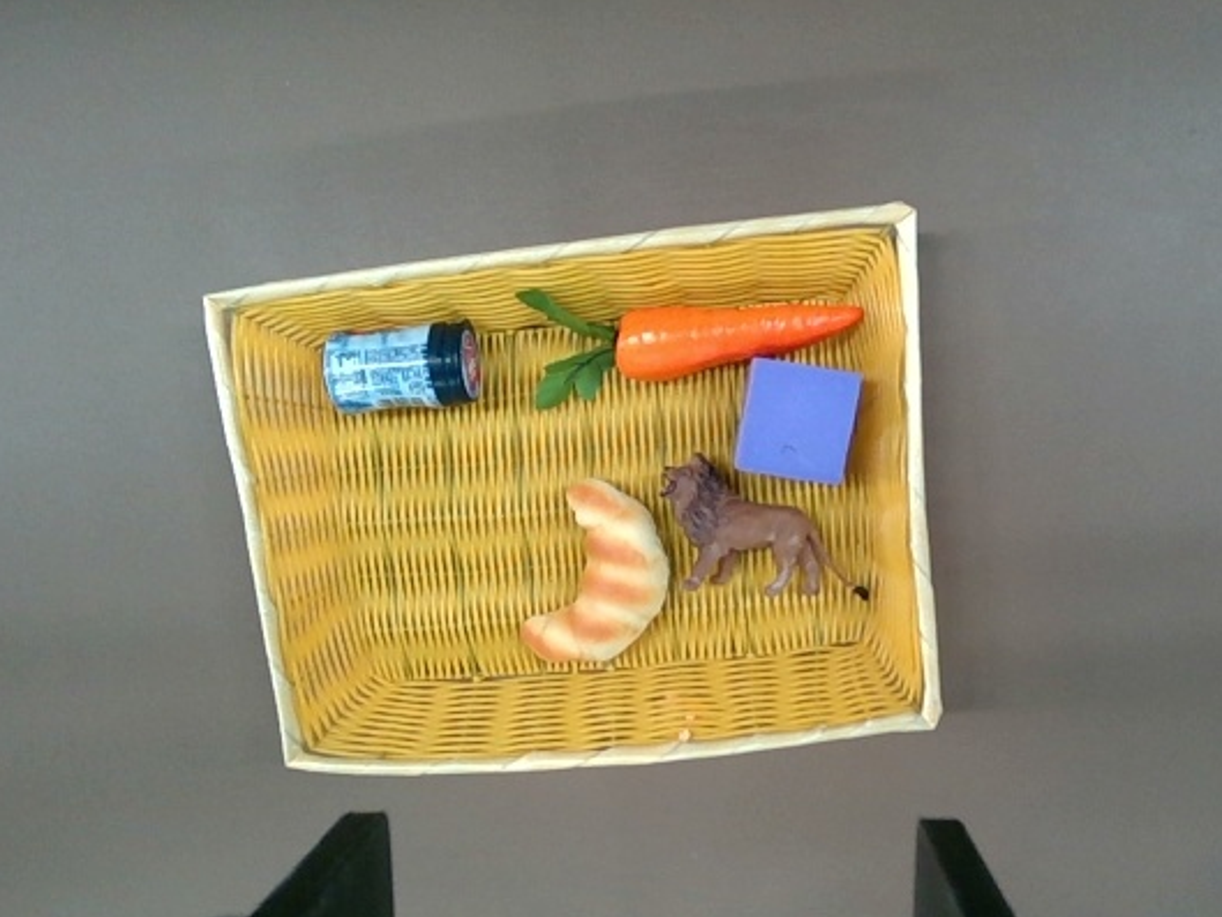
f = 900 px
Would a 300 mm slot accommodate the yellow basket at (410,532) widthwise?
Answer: No.
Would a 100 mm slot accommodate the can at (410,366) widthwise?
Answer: Yes.
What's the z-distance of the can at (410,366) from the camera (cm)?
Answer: I'd say 49.7 cm.
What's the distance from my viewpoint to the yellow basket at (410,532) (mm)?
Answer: Its depth is about 564 mm.
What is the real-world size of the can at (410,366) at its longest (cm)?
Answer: It measures roughly 8.5 cm.
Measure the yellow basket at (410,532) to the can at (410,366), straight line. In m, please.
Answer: 0.117 m or so.
